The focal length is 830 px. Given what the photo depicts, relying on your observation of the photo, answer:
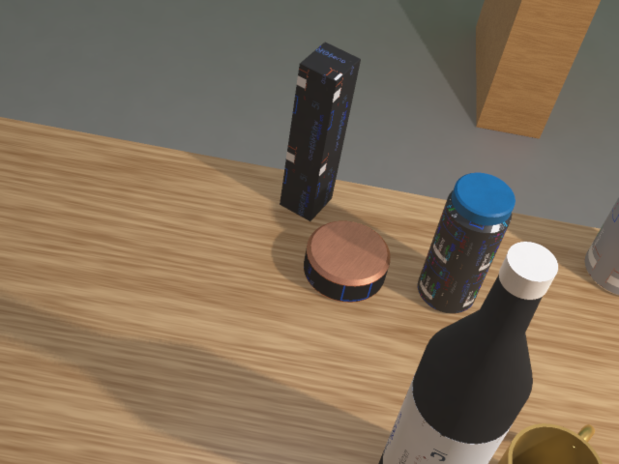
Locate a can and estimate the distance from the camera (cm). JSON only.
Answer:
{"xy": [346, 261], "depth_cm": 81.4}

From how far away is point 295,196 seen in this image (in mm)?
879

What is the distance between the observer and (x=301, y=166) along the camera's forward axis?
845mm

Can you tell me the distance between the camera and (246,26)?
2.31 metres

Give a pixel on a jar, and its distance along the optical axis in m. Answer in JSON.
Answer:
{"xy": [465, 242], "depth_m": 0.747}

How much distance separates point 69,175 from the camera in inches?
35.14

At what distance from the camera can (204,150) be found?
195.7cm

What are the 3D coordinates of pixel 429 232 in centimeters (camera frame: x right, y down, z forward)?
(13.2, 0.1, 90.3)

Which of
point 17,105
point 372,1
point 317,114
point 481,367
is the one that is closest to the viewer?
point 481,367

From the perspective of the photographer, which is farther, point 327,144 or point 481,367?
point 327,144

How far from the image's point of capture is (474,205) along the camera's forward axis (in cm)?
72.7

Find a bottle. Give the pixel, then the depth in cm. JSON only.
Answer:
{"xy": [475, 371], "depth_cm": 52.8}

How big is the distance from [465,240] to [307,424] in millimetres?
217

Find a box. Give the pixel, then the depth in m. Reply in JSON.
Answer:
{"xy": [318, 129], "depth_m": 0.799}

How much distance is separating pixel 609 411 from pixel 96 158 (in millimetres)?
592

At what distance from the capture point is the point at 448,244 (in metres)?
0.76

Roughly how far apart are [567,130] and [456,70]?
349 millimetres

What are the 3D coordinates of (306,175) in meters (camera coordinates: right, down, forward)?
(-0.003, -0.058, 0.849)

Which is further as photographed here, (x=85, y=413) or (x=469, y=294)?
(x=469, y=294)

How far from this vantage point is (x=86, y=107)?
200.4 centimetres

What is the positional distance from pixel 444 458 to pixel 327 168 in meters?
0.36
